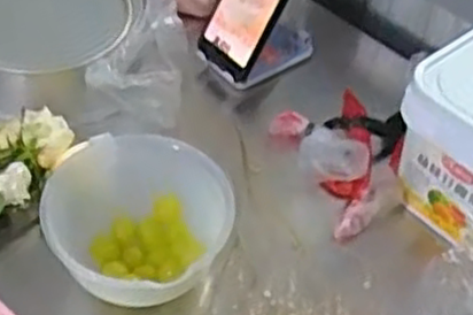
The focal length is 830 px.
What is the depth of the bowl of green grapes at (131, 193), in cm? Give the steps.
Endpoints: (38, 217), (236, 217)
Actual size: about 17.2 cm
Size in the image = 236 - 38 = 198 px
Depth = focal length * actual size / size in the image = 830 * 17.2 / 198 = 72.1 cm
